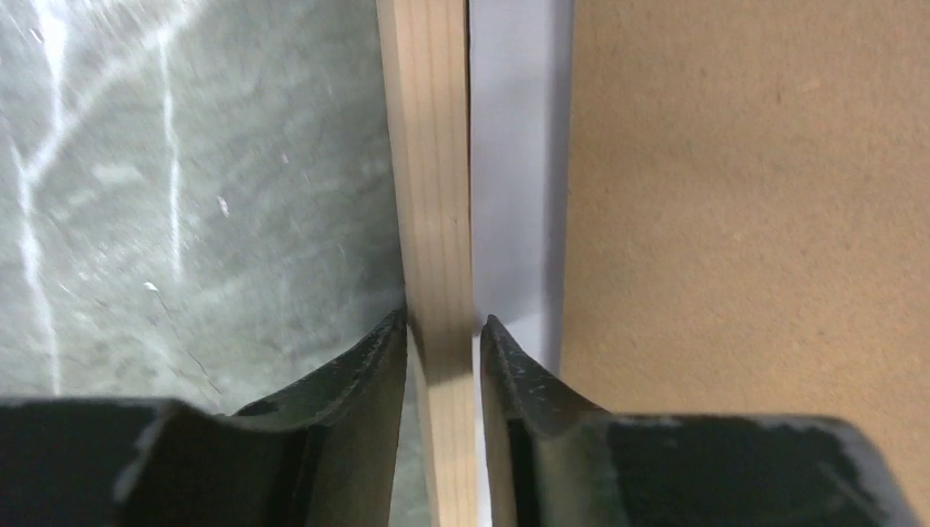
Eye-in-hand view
[request] Estimate the left/right move needed to align the gripper with the wooden strip located at (x=424, y=43).
[reply] 3 millimeters left.
[request] Fingertips to the brown backing board located at (x=747, y=279): how far?
[reply] 100 millimeters.
[request] How far does the TCP still need to travel forward to reach the level of the wooden strip located at (x=424, y=43)?
[reply] 29 millimeters.
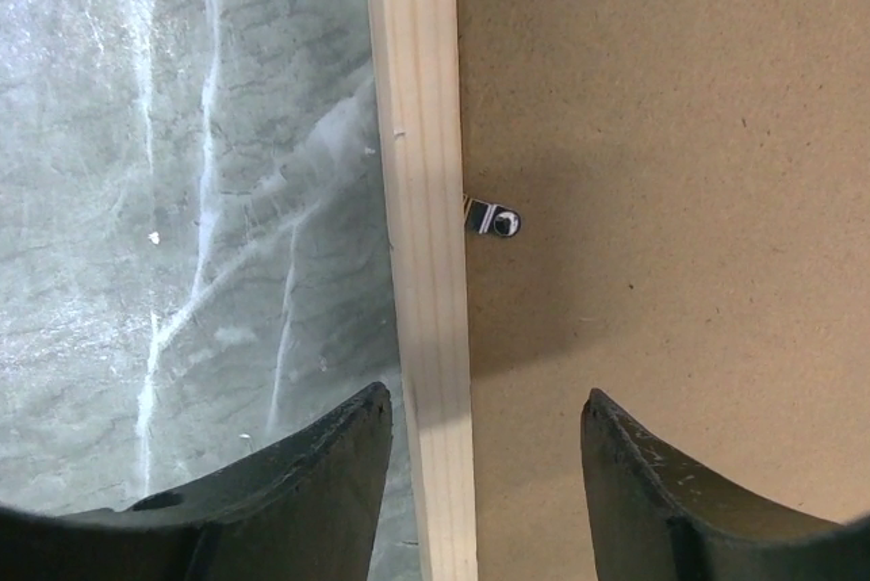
[request] Estimate the left/right move needed to align the gripper with the brown backing board located at (x=788, y=169).
[reply] 89 millimeters right.
[request] Fingertips to the wooden strip located at (x=413, y=26): how far?
[reply] 87 millimeters.
[request] How far does the TCP still need to travel forward to reach the level of the small metal clip located at (x=489, y=217)?
[reply] 36 millimeters.
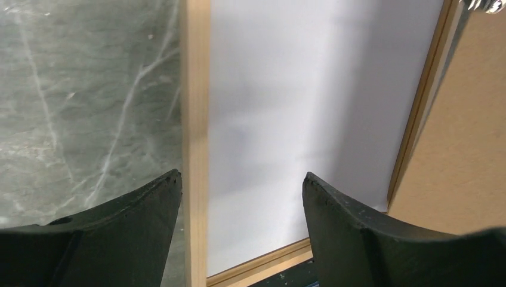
[request] Estimate the left/right move needed to align the gripper with the wooden strip located at (x=192, y=116).
[reply] 37 millimeters left.
[request] How far does the TCP still need to travel forward to reach the level of the wooden strip located at (x=192, y=116)?
[reply] 51 millimeters.
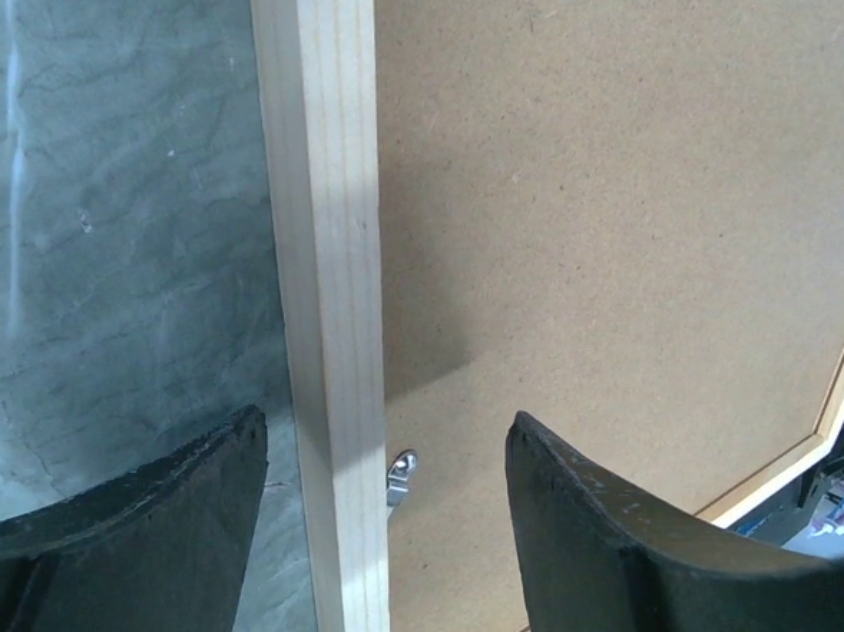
[request] Estimate the left/right move needed to align the gripper with the brown backing board located at (x=641, y=154).
[reply] 73 millimeters right.
[request] How far does the TCP still need to travel forward to reach the level of the brown backing board located at (x=641, y=154)?
[reply] 76 millimeters.
